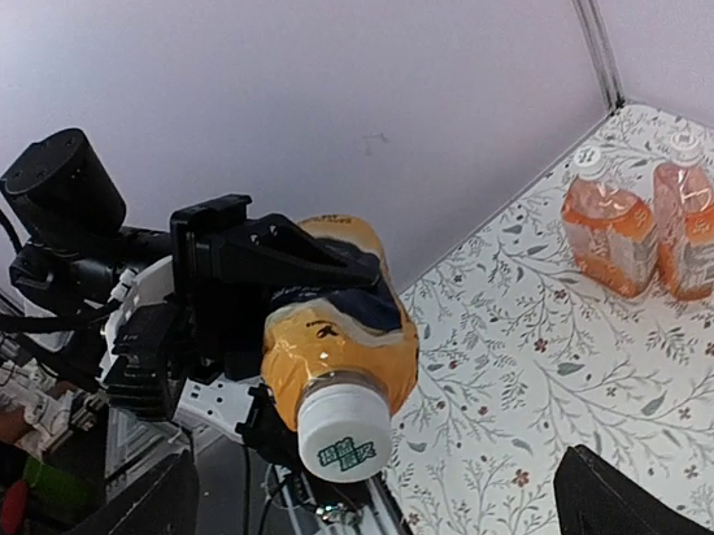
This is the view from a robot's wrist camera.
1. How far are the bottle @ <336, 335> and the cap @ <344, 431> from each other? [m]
Roughly 0.037 metres.
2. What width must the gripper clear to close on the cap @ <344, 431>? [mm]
Roughly 29 millimetres.
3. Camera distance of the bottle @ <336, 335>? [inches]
Roughly 6.0 inches.
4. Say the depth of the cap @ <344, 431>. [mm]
Roughly 124 millimetres.
